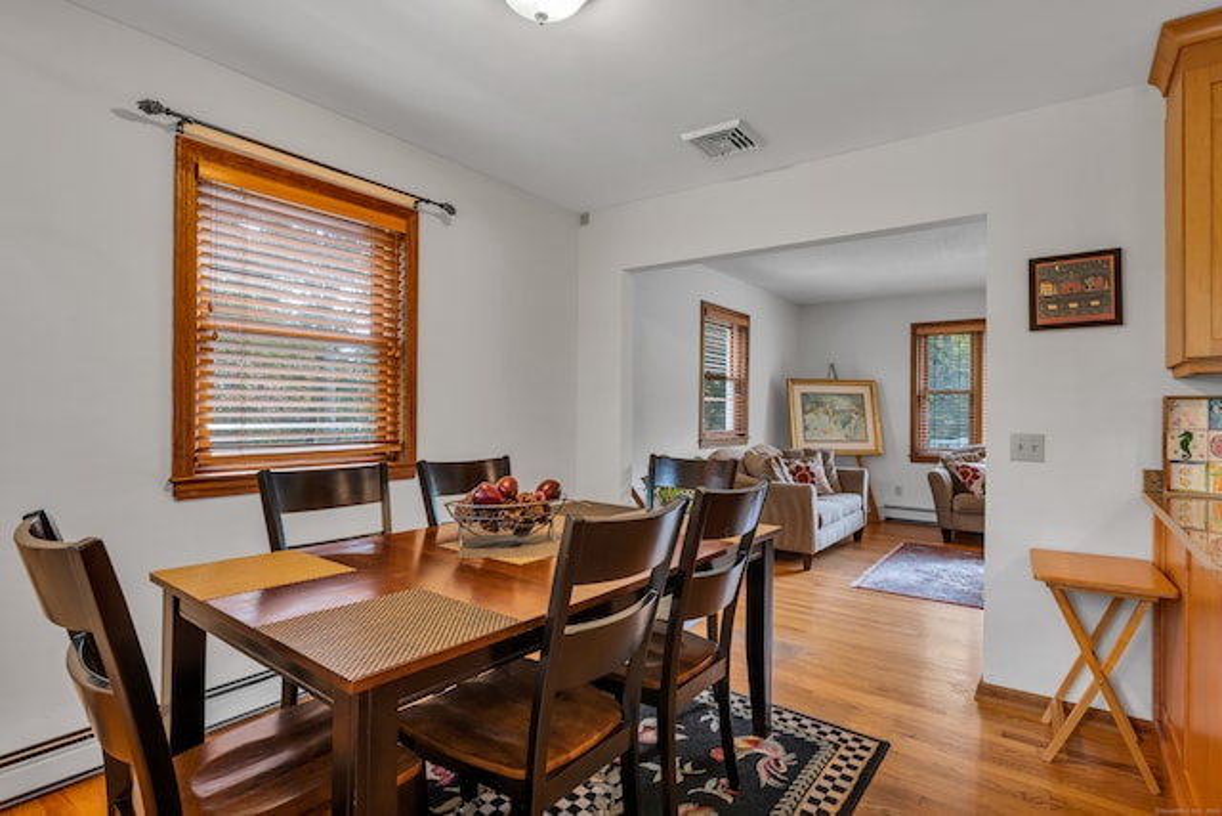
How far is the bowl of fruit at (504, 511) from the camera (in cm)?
181.3
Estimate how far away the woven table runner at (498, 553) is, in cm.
180.9
